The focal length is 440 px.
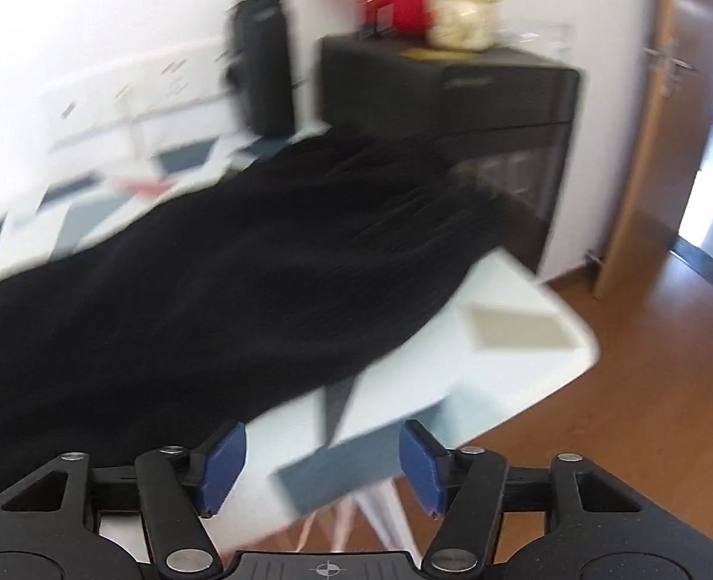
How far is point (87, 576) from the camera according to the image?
0.142 feet

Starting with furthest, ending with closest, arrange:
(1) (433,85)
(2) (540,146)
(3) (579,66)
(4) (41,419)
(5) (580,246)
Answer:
(5) (580,246)
(3) (579,66)
(2) (540,146)
(1) (433,85)
(4) (41,419)

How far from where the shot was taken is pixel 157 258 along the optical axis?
0.35 meters

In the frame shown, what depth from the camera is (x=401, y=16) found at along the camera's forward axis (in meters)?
0.56

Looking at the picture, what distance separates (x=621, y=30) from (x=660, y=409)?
1.07 metres

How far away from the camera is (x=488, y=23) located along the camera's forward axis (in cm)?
49.2

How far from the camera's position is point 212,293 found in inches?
12.76

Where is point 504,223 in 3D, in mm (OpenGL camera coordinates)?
(135, 61, -390)

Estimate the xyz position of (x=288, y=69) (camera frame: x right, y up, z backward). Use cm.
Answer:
(-9.1, 31.7, -58.2)

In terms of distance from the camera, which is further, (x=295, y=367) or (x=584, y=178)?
(x=584, y=178)

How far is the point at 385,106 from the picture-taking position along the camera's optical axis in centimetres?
54.2

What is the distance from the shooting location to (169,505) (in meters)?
0.07

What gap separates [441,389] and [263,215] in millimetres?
212

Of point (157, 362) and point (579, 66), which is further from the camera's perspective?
point (579, 66)

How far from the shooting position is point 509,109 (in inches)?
20.27

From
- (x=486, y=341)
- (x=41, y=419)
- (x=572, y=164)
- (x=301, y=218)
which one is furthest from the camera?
(x=572, y=164)

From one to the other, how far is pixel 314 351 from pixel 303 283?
61 mm

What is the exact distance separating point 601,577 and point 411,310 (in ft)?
0.92

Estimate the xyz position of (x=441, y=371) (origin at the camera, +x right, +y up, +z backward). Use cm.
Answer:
(5.8, -5.5, -29.7)

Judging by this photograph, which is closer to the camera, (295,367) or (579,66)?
(295,367)

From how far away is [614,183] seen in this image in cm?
126.1

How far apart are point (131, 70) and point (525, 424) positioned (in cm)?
112.9

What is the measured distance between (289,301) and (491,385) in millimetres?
152
